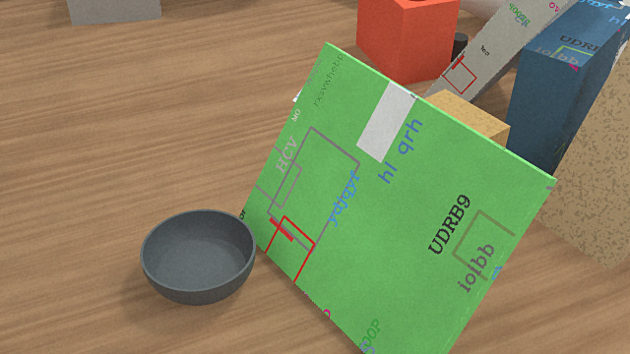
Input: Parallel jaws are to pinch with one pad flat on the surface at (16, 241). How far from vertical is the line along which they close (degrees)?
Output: about 0 deg
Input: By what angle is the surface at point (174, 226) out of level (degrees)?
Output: about 80 deg
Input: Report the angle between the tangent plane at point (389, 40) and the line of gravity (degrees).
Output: about 0 deg
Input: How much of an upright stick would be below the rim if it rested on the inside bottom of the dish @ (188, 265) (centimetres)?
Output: about 1.9 centimeters
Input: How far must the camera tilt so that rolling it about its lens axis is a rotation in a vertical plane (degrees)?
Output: about 39 deg
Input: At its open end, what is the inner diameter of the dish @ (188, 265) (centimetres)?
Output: about 6.5 centimeters
